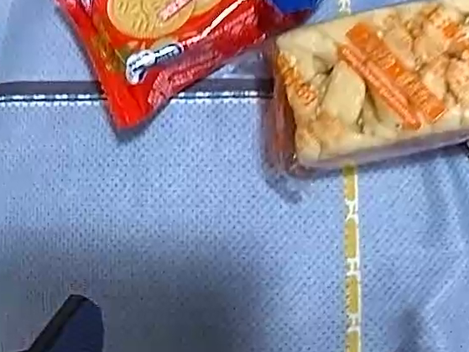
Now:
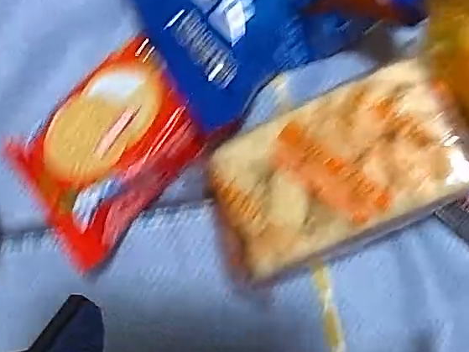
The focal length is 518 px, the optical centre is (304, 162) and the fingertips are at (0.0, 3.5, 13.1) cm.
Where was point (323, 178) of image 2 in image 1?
[382, 81]
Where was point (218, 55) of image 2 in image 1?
out of view
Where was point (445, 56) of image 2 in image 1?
out of view
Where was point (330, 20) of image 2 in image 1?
out of view
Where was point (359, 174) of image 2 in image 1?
[418, 83]
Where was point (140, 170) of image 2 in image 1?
[199, 43]
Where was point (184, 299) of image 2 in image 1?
[215, 178]
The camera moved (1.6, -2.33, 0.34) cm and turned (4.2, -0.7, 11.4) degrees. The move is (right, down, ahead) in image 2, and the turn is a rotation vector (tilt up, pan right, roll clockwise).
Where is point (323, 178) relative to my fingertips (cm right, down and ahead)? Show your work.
Same point in image 1: (382, 81)
Lens distortion: small
Without the rotation = (382, 81) rotated by (-4.2, 0.7, -11.4) degrees = (374, 105)
Shift in y = 105 - 178 = -73 px
Pixels from centre = 105 - 162 = -57 px
Depth = (focal length · move down - pixels from centre · move ahead) / shift = (518 · (-2.33) - (-57) · 0.34) / (-73) = (-1206.94 - (-19.38)) / (-73) = -1187.56 / (-73) = 16.3 cm
Right of the camera = (x - centre x) · depth / focal length = (323 - 304) · 16.3 / 518 = 0.6 cm
Down from the camera = (y - centre y) · depth / focal length = (178 - 162) · 16.3 / 518 = 0.5 cm
Offset = (right, down, depth) - fingertips = (0.6, 0.5, 16.3) - (0.0, 3.5, 13.1) = (0.6, -3.0, 3.2) cm
Between the fingers? no
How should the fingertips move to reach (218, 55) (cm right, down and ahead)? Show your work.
Same point in image 1: out of view, so can't triangulate
Depth by eye ≈ 16.5 cm
Right of the camera = (x - centre x) · depth / focal length = (218 - 304) · 16.5 / 518 = -2.7 cm
Down from the camera = (y - centre y) · depth / focal length = (55 - 162) · 16.5 / 518 = -3.4 cm
Offset = (right, down, depth) - fingertips = (-2.7, -3.4, 16.5) - (0.0, 3.5, 13.1) = (-2.7, -6.9, 3.4) cm
Between the fingers? no
